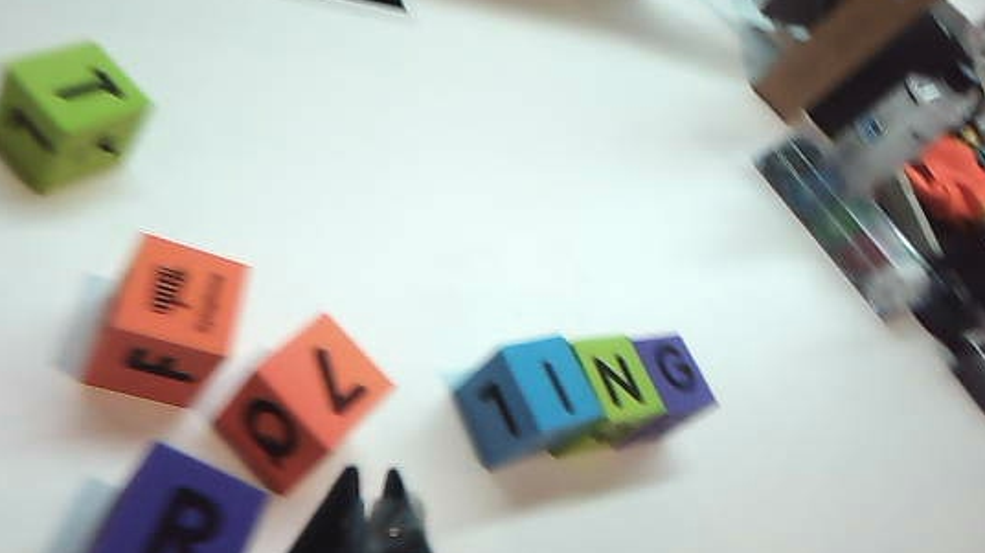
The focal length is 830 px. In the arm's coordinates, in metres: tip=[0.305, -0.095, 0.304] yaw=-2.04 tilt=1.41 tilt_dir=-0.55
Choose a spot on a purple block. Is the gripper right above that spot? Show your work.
Purple block: at (173, 533)
Where the gripper would land: below the image
Gap right in the image: about 0.013 m
Gap up in the image: about 0.100 m
Image right, in the arm's axes = (cos(yaw), sin(yaw)) = (cos(-2.04), sin(-2.04)) = (-0.452, -0.892)
Image up, in the arm's axes = (-sin(yaw), cos(yaw)) = (0.892, -0.452)
Move = gap right * image right + gap up * image up = 0.013 * (-0.452, -0.892) + 0.100 * (0.892, -0.452) = (0.083, -0.057) m
Target = tip + move = (0.305, -0.095) + (0.083, -0.057) = (0.388, -0.152) m
Length of the move = sqrt(0.083^2 + (-0.057)^2) = 0.101 m
Lined up (within 0.02 m)? 0.101 >= 0.02, so no
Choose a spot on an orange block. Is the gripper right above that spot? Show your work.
Orange block: at (173, 311)
Where the gripper would land: below the image
Gap right in the image: about -0.012 m
Gap up in the image: about 0.189 m
Image right, in the arm's axes = (cos(yaw), sin(yaw)) = (cos(-2.04), sin(-2.04)) = (-0.452, -0.892)
Image up, in the arm's axes = (-sin(yaw), cos(yaw)) = (0.892, -0.452)
Move = gap right * image right + gap up * image up = -0.012 * (-0.452, -0.892) + 0.189 * (0.892, -0.452) = (0.174, -0.075) m
Target = tip + move = (0.305, -0.095) + (0.174, -0.075) = (0.479, -0.170) m
Length of the move = sqrt(0.174^2 + (-0.075)^2) = 0.189 m
Lined up (within 0.02 m)? 0.189 >= 0.02, so no
